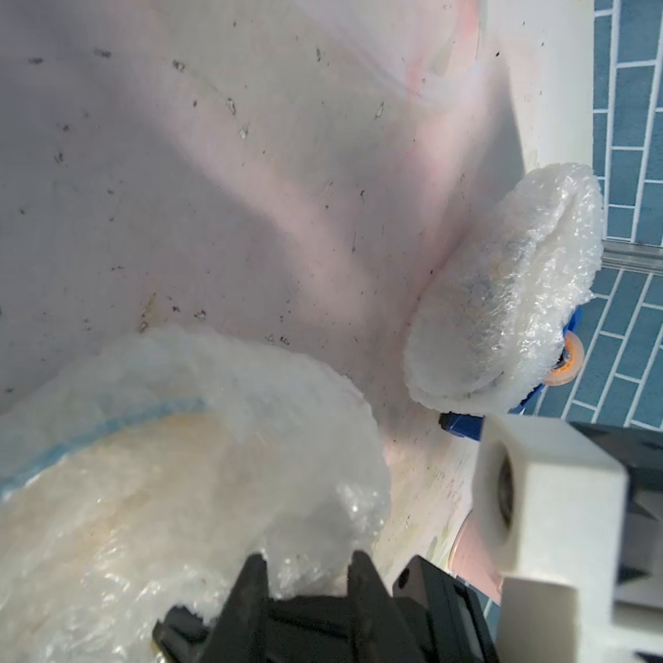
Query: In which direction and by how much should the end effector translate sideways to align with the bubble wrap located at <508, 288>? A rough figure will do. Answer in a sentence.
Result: I need to move sideways to line up with the bubble wrap located at <508, 288>, and the move is 5 inches to the right.
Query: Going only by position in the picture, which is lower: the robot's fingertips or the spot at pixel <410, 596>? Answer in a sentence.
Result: The spot at pixel <410, 596> is lower in the picture.
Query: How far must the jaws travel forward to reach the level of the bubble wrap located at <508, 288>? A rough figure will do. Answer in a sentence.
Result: Ignoring sideways offset, the bubble wrap located at <508, 288> is ahead of the fingertips along the approach axis by 6 inches.
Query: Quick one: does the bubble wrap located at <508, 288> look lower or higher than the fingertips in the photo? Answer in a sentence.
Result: In the photo, the bubble wrap located at <508, 288> appears higher than the fingertips.
